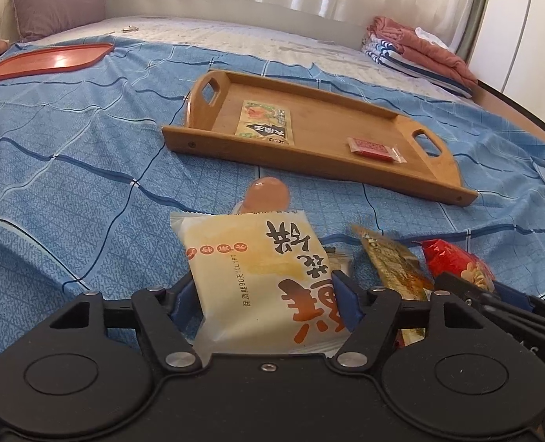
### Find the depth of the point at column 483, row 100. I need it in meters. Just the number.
1.112

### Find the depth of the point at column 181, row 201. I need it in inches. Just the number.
8.7

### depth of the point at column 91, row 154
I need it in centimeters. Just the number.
23.3

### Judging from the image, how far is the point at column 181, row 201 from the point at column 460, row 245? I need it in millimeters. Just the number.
262

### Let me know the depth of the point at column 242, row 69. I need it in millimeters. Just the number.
518

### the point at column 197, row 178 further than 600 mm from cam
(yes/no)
no

